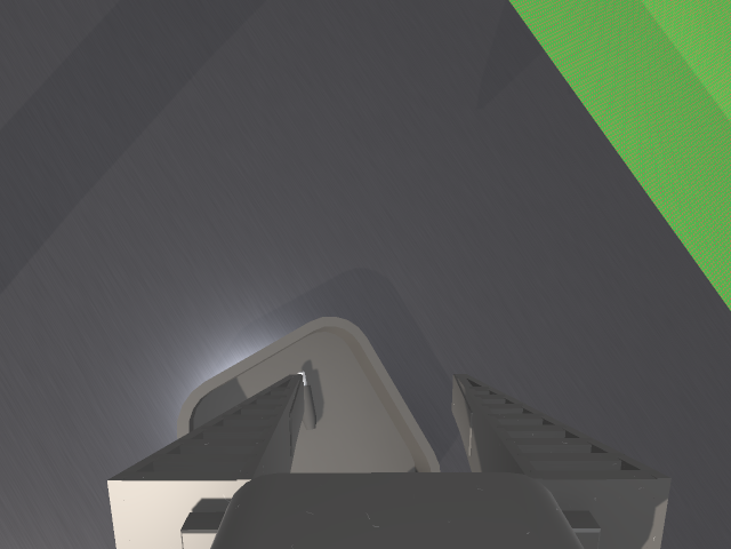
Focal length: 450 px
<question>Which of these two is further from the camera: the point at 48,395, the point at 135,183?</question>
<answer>The more distant is the point at 135,183.</answer>
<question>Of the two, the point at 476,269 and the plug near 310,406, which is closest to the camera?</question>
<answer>The plug near 310,406, it seems.</answer>
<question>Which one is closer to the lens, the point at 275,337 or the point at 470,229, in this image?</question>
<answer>The point at 275,337 is the nearer one.</answer>
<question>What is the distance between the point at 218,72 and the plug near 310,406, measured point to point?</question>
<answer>I get 0.289 meters.</answer>
